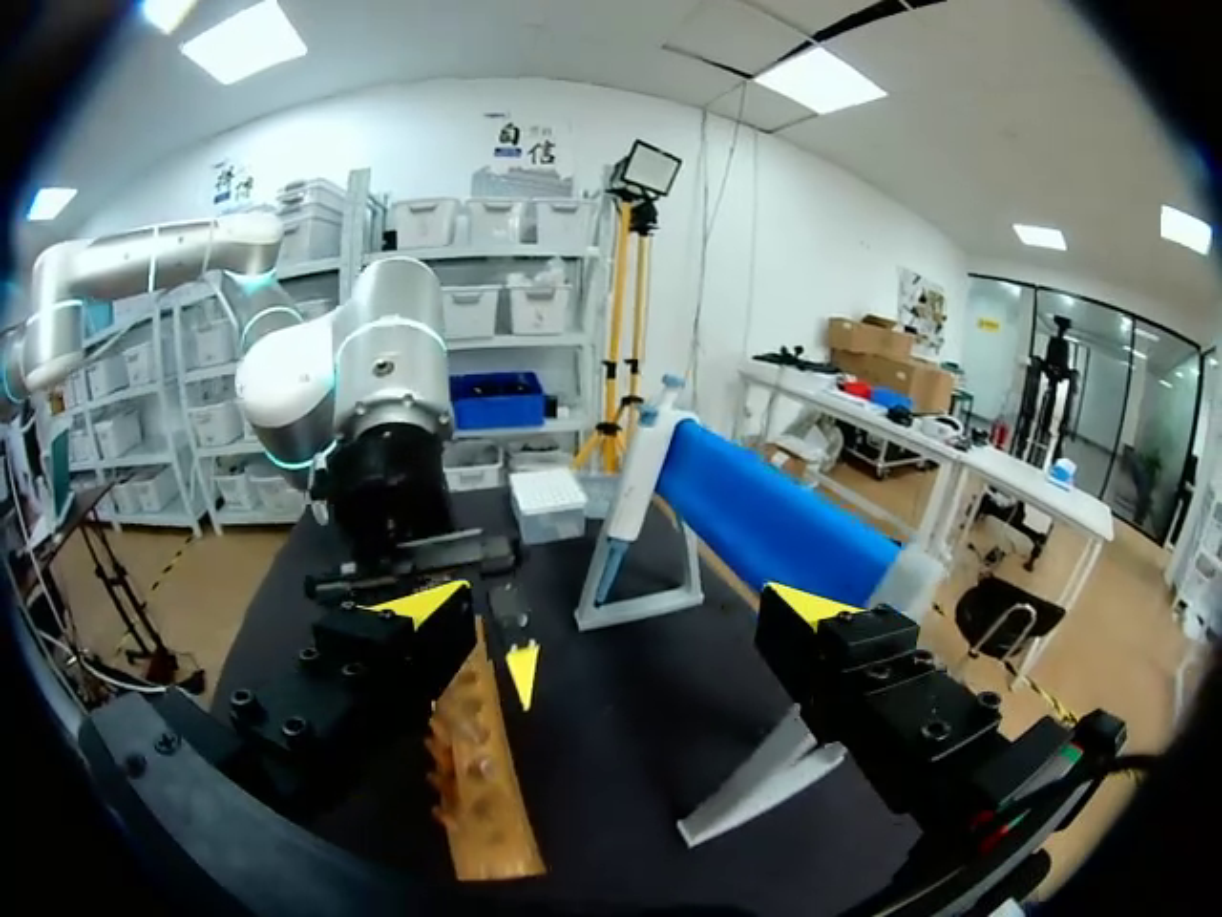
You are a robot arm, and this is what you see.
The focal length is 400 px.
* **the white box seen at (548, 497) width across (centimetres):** 10.7
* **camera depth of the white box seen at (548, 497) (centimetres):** 61.2
